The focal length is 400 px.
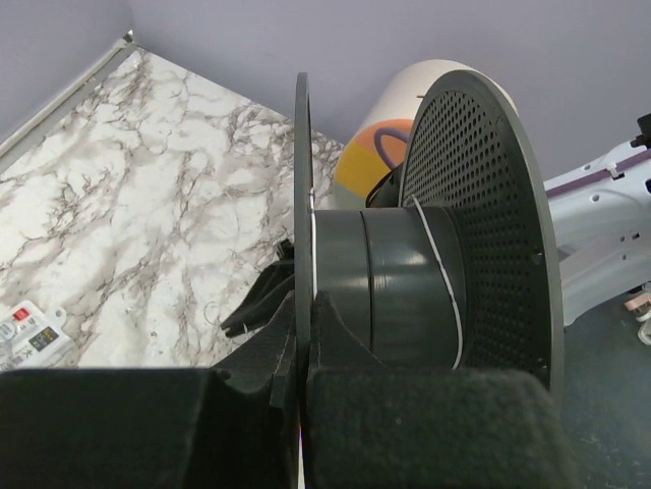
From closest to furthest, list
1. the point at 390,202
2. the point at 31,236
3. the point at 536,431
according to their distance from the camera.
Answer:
1. the point at 536,431
2. the point at 390,202
3. the point at 31,236

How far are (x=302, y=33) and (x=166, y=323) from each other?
0.505m

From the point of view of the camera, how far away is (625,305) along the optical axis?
78.7 centimetres

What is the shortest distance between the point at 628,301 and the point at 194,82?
3.095 ft

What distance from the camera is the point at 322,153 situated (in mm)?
738

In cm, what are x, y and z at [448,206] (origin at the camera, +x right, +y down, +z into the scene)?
(5.1, -1.8, 17.1)

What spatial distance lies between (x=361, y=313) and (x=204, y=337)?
417 mm

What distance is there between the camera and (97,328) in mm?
486

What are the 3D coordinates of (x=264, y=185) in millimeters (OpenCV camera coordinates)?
(-106, -106, 664)

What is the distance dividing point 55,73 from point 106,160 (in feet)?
0.545

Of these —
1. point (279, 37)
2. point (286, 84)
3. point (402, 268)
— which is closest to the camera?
point (402, 268)

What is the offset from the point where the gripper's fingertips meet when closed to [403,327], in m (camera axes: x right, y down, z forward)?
(0.035, 0.011, 0.004)

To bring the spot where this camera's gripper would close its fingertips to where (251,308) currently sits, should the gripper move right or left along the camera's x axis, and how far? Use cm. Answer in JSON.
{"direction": "left", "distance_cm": 6.6}

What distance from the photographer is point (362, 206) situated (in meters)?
0.601

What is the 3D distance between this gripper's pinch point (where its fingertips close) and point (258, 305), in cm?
23.2

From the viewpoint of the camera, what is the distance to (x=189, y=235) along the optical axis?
581mm

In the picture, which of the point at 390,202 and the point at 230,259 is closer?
the point at 390,202

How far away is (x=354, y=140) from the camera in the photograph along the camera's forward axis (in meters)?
0.525

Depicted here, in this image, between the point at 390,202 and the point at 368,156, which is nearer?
the point at 390,202

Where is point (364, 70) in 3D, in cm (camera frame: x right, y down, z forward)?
(6.1, -30.4, 67.8)

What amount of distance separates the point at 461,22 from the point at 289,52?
288mm

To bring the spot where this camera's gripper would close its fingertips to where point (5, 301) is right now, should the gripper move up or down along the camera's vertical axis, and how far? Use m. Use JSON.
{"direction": "down", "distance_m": 0.043}

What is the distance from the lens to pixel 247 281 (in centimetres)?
57.5

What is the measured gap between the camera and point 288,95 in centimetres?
75.8

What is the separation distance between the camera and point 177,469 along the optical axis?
3.0 cm

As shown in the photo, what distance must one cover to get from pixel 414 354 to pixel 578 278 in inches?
14.78

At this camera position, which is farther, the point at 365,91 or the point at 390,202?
the point at 365,91
